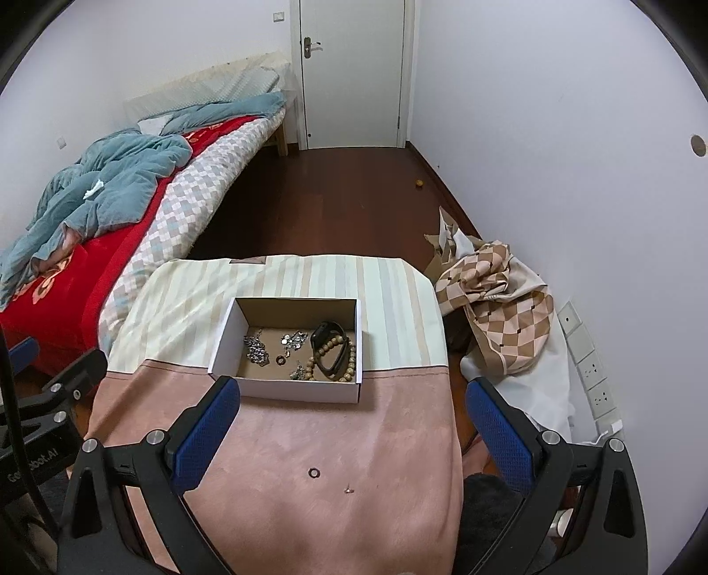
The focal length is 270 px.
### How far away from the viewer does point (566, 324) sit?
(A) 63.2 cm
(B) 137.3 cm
(A) 63.2 cm

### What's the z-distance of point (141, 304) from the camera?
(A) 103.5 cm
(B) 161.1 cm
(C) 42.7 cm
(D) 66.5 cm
(C) 42.7 cm

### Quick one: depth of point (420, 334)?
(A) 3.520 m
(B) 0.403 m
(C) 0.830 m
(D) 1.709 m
(B) 0.403 m

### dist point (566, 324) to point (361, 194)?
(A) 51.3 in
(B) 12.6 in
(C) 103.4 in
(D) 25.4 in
(A) 51.3 in

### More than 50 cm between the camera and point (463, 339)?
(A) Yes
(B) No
(A) Yes

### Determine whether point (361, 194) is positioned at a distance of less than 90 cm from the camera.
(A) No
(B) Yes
(A) No

